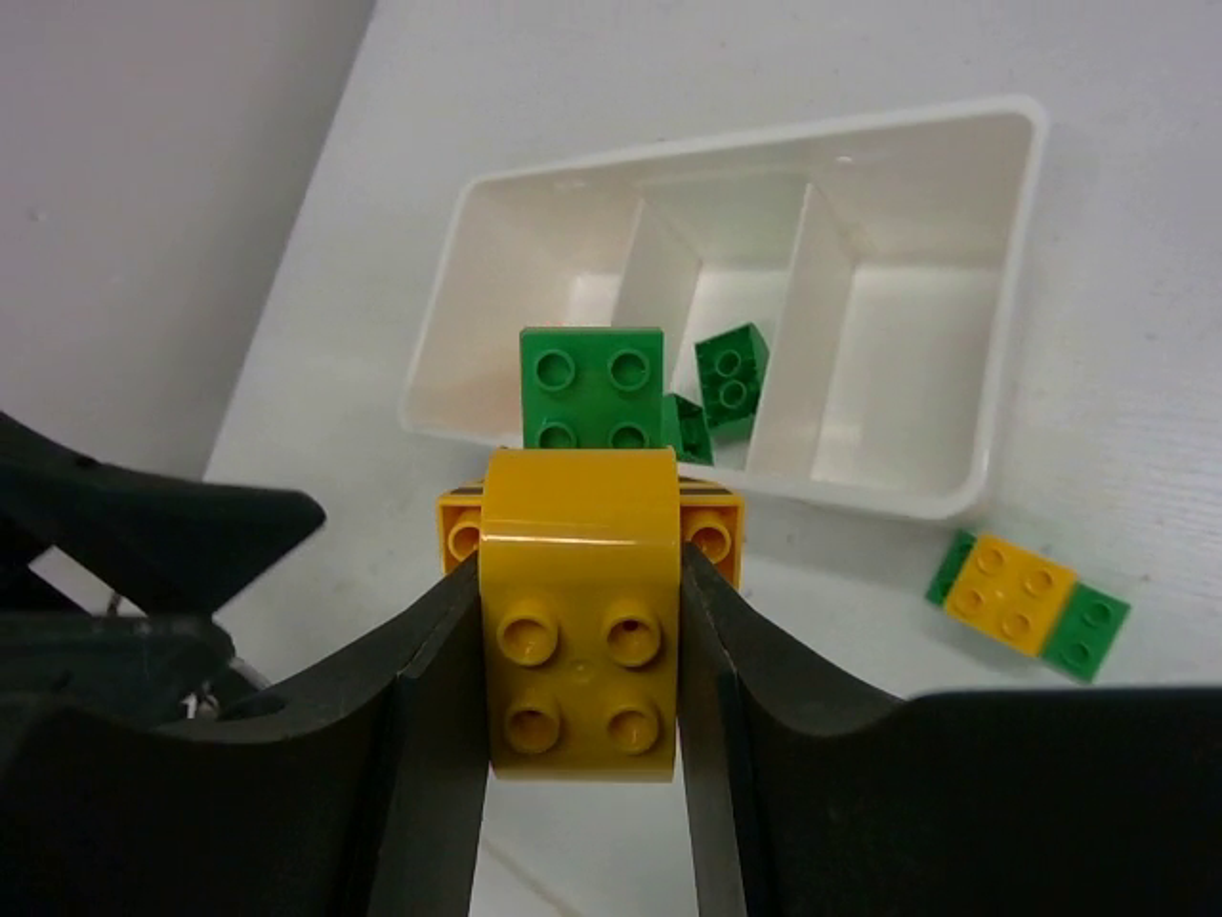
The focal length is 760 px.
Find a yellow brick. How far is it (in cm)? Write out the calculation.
Position in the image: (577, 640)
Edges: (579, 449), (579, 778)
Size in pixels = 778 - 449 = 329 px
Real size ~ 5.5 cm
Distance from the camera = focal length * real size / size in pixels = 760 * 5.5 / 329 = 12.7 cm
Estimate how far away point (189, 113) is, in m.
0.669
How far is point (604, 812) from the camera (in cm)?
36.9
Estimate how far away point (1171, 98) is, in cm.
30.0
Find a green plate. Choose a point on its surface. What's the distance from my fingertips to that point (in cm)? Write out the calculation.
Where the fingertips would meet: pixel (588, 561), depth ~ 14.9 cm
Green plate: pixel (594, 388), depth ~ 16.4 cm
Forward = object depth - fingertip depth = 16.4 - 14.9 = 1.5 cm
Right of the fingertips ~ 0.1 cm
Down from the fingertips ~ -3.5 cm
Straight-line distance = sqrt(forward**2 + right**2 + down**2) = sqrt(1.5**2 + 0.1**2 + (-3.5)**2) = 3.8 cm
